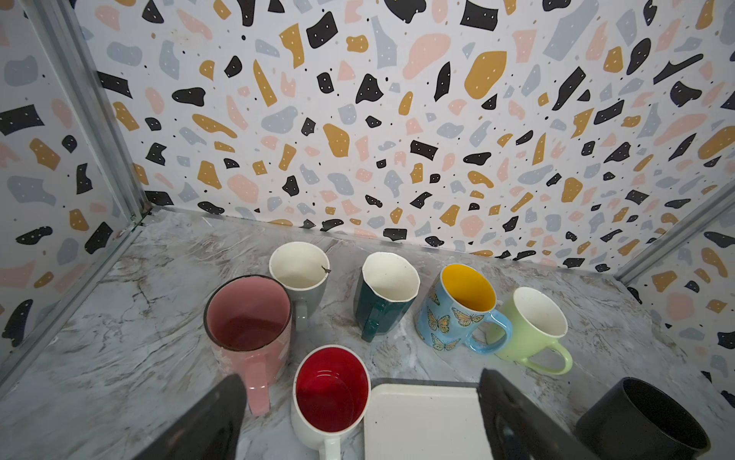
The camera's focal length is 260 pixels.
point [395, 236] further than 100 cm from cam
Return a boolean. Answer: false
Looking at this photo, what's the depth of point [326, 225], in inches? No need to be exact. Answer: 23 in.
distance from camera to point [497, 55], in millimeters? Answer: The depth is 392 mm.
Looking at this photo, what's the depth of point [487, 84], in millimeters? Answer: Roughly 416 mm from the viewpoint.
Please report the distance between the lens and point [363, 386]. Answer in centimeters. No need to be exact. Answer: 30 cm, roughly.
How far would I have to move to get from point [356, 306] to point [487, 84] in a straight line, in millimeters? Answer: 390 mm or so.
